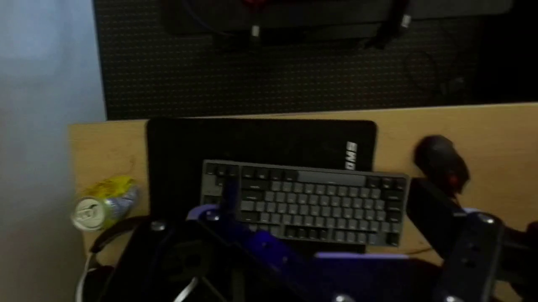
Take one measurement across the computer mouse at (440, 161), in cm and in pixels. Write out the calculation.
Real size ≈ 10.6 cm
Endpoints: (420, 141), (464, 185)
Size in the image = √((464 - 420)² + (185 - 141)²) = 62 px
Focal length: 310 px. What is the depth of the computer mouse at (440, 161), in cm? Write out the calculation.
Depth = focal length · real size / size in the image = 310 · 10.6 / 62 = 53.0 cm
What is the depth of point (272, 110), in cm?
136.6
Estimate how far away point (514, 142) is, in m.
0.55
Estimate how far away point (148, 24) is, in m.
1.33
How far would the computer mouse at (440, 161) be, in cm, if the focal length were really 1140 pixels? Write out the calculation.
Depth = focal length · real size / size in the image = 1140 · 10.6 / 62 = 194.9 cm
